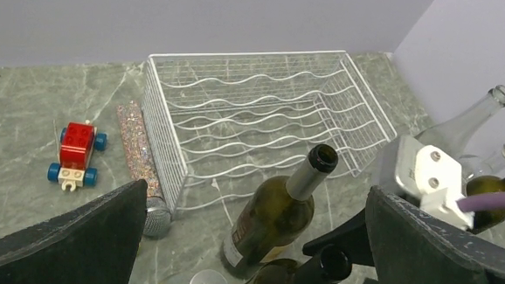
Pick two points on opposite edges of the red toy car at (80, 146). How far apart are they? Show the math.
Real span ≈ 10.3 cm
Edges: (68, 190), (87, 121)
Span in the image = √((87 − 68)² + (190 − 121)²) = 72 px
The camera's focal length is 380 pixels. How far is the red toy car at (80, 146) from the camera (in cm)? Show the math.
Depth = focal length × real span ÷ span in the image = 380 × 10.3 ÷ 72 = 54.4 cm
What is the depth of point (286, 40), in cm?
85.3
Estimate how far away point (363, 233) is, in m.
0.30
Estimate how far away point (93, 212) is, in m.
0.10
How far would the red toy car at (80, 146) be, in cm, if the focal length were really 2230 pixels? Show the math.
Depth = focal length × real span ÷ span in the image = 2230 × 10.3 ÷ 72 = 319.0 cm
